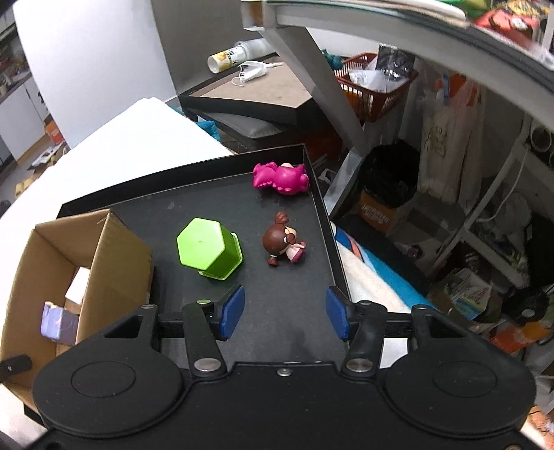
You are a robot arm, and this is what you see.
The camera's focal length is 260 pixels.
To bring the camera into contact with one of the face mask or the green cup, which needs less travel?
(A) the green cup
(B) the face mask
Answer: A
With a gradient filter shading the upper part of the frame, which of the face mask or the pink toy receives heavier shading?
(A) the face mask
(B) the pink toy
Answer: A
